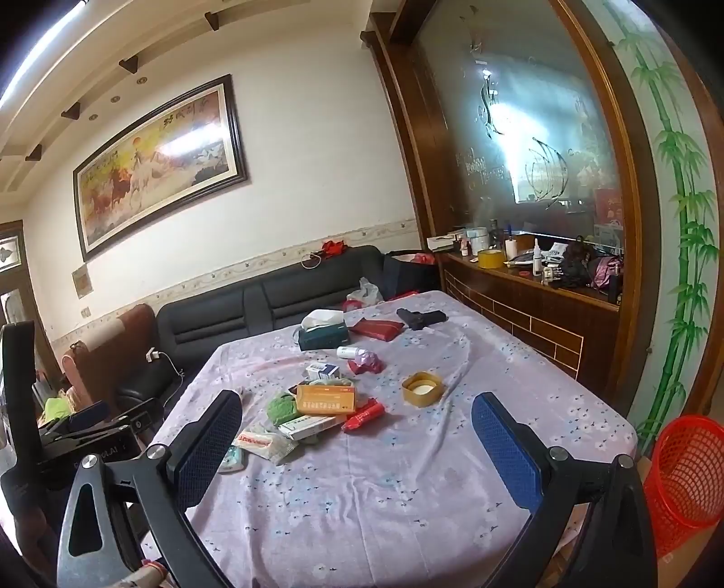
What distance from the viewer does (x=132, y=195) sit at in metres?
1.642

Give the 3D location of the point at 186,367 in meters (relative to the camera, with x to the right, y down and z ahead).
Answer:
(-1.253, 0.394, 1.738)

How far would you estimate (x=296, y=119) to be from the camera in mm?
1683

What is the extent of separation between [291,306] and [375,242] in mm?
781

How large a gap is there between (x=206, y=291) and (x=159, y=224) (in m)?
0.742

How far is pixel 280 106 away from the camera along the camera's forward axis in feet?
5.354

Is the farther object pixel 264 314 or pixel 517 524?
pixel 264 314

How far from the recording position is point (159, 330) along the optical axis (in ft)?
5.898

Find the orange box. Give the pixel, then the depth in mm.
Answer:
(326, 403), 468 mm

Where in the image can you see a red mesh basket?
[688,480]

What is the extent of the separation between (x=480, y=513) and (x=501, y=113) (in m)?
1.179

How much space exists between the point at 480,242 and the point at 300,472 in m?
1.089

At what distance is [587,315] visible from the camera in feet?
1.703

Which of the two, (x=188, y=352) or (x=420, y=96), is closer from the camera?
(x=420, y=96)

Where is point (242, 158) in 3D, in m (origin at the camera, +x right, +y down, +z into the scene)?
(-0.858, -1.166, 1.726)

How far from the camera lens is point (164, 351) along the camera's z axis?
175.6 centimetres

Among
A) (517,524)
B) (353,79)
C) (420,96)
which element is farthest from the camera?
(353,79)

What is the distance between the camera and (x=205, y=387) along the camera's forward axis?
2.318ft

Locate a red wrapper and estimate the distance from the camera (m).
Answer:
[364,414], 0.442 m

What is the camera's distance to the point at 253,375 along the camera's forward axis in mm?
739
